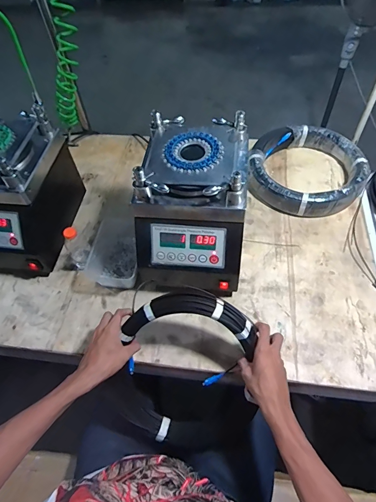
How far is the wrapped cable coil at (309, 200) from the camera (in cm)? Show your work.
Endpoints: (248, 171), (370, 171)
Real size ≈ 34.4 cm
Size in pixels = 370 − 248 = 122 px
Focal length ≈ 330 px
Depth = focal length × real size / size in pixels = 330 × 34.4 / 122 = 93.0 cm
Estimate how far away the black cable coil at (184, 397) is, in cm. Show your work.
Endpoints: (187, 289), (186, 449)
Real size ≈ 31.0 cm
Size in pixels = √((187 − 186)² + (449 − 289)²) = 160 px
Depth = focal length × real size / size in pixels = 330 × 31.0 / 160 = 63.9 cm
